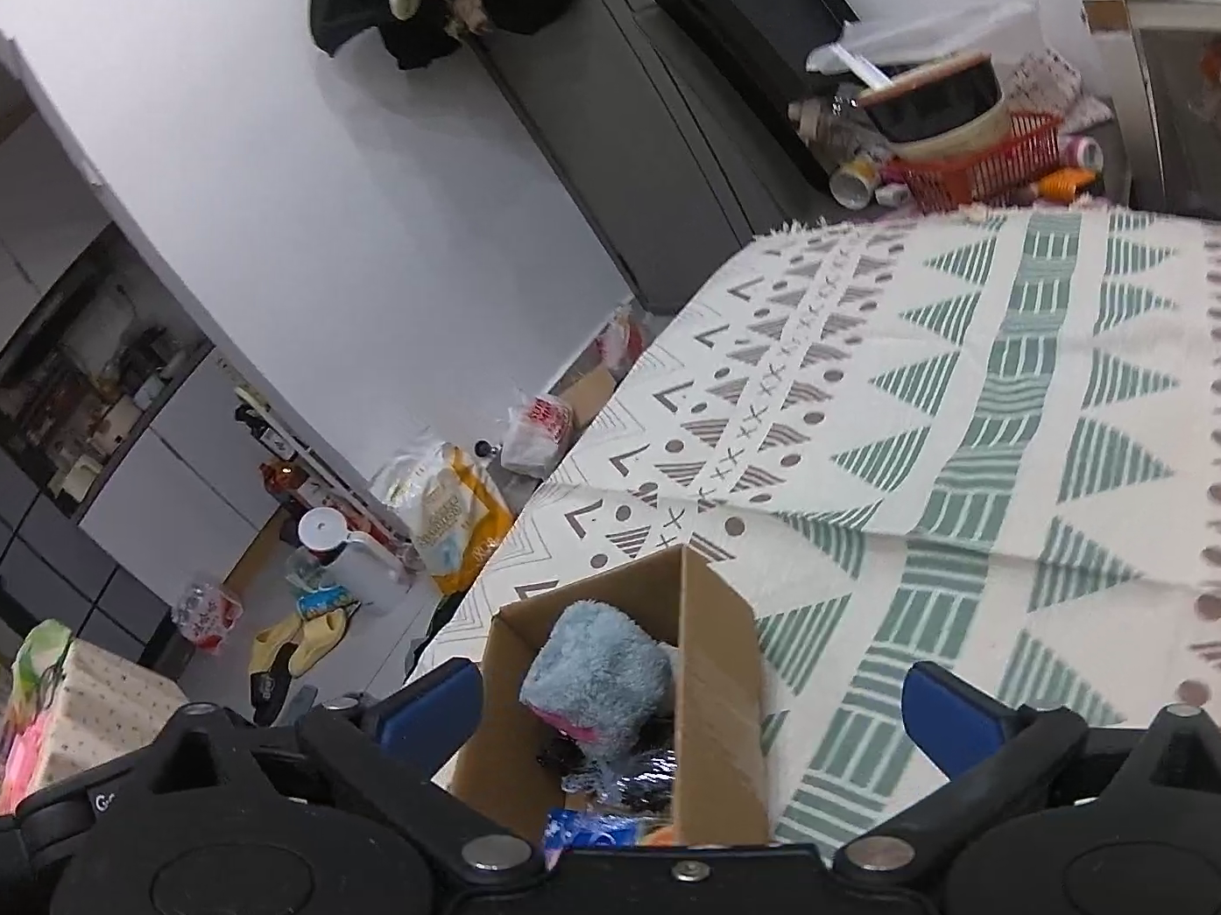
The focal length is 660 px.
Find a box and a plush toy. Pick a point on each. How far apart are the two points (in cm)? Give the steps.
Box: at (732, 690), depth: about 33.6 cm
Plush toy: at (601, 674), depth: about 33.2 cm
Offset in the image plane: about 6.9 cm
Depth offset = 33.6 - 33.2 = 0.4 cm
Distance = sqrt(offset in the image plane^2 + depth offset^2) = sqrt(6.9^2 + 0.4^2) = 6.9 cm
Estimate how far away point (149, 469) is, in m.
1.785
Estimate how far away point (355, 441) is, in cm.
131.8
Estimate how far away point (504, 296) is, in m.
1.521
